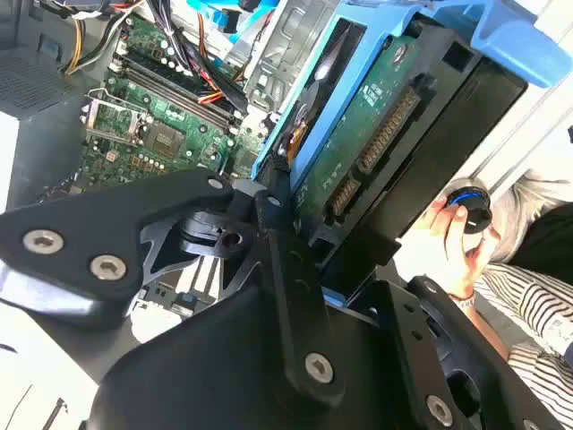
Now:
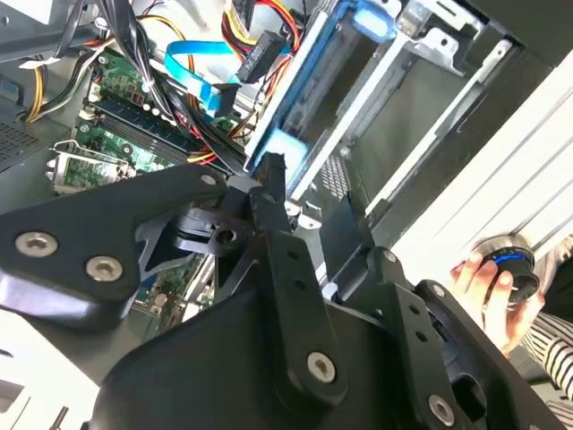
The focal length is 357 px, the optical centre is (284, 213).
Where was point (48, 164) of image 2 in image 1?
[83, 109]
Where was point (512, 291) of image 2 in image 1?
[470, 225]
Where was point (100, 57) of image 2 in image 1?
[127, 19]
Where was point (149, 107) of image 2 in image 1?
[166, 61]
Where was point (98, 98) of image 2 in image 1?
[125, 52]
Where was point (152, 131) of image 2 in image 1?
[168, 80]
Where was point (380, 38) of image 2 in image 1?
out of view
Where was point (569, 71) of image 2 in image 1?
hidden
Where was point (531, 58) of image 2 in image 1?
out of view
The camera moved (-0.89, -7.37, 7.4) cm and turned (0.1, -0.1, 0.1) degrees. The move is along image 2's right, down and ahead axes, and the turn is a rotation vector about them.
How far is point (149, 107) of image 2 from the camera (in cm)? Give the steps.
In image 1: (166, 61)
Lens distortion: small
With the camera's turn undone = (166, 61) rotated by (-0.1, 0.1, -0.1) degrees = (167, 62)
Disparity in y = 62 - 107 = -45 px
Pixels from centre = 62 - 213 = -151 px
Depth = (focal length × move down - pixels from centre × move ahead) / disparity = (357 × (-7.37) - (-151) × 7.4) / (-45) = (-2631.09 - (-1117.4)) / (-45) = -1513.69 / (-45) = 33.6 cm
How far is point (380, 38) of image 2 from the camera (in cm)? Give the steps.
In image 1: out of view, so can't triangulate
Depth ≈ 17.3 cm
